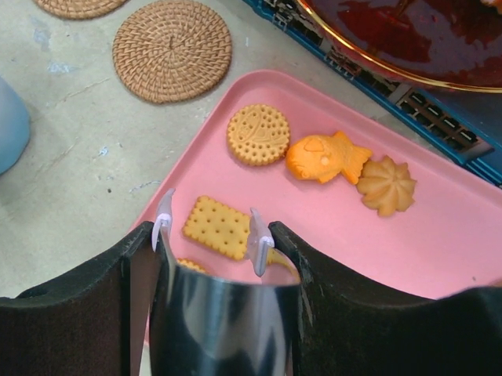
Input: How far would I have to move to get from the fish pastry @ (323, 157) to the pink tray @ (462, 242) in a straight line (centimetres)?
Output: 11.7 centimetres.
Input: How wide should I open the fingers to get around the round cookie @ (259, 129) (centimetres)?
Output: 4.6 centimetres.
Input: please estimate depth for the fish pastry @ (323, 157)
Use centimetres.
Output: 24.2 centimetres.
Input: From where this photo was taken, how far away is the round cookie @ (259, 129) (centimetres)?
Output: 25.4 centimetres.
